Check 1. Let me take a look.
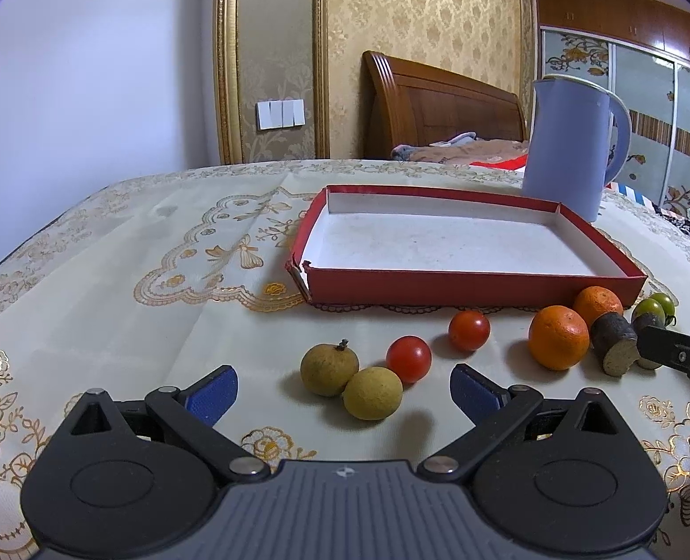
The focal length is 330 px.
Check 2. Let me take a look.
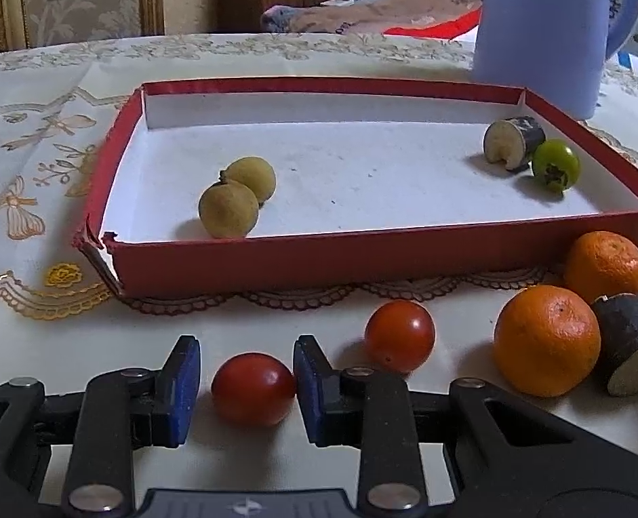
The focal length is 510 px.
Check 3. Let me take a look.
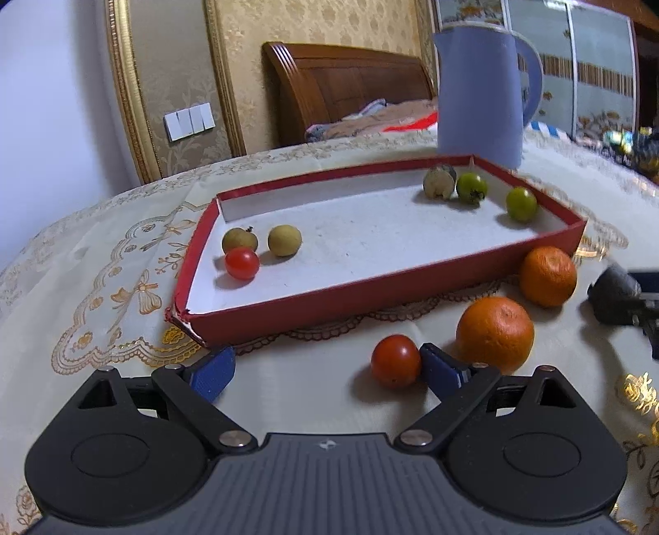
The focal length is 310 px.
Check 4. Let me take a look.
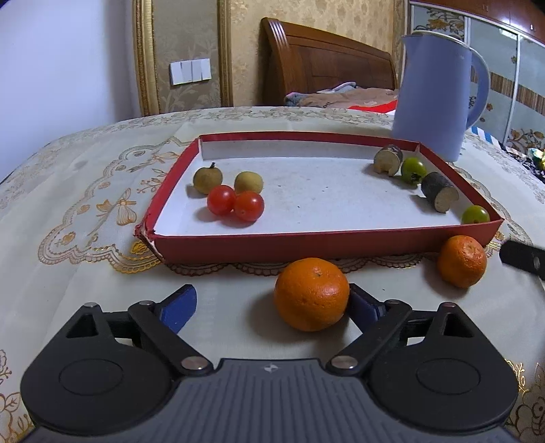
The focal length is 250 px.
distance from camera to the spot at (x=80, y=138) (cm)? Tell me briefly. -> That's 48.3 centimetres.
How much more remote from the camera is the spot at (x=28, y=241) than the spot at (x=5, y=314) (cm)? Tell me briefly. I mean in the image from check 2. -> Depth difference is 3.9 centimetres.
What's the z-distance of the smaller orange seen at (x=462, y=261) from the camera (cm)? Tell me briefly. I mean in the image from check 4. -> It's about 14.5 centimetres away.
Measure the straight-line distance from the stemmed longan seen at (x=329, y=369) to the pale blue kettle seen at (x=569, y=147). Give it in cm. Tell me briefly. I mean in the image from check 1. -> About 49.0 centimetres.
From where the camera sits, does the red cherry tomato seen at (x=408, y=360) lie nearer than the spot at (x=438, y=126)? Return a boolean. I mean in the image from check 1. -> True
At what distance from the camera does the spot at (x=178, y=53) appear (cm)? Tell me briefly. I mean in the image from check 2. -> It's 52.5 centimetres away.
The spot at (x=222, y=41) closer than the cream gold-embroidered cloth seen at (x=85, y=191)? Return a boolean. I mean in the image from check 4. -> False
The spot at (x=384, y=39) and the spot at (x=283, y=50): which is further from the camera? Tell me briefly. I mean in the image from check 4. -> That's the spot at (x=384, y=39).
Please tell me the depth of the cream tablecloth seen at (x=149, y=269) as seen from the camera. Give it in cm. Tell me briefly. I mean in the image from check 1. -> Its depth is about 28.4 centimetres.
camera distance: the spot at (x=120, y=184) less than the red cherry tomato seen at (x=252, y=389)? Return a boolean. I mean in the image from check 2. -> False
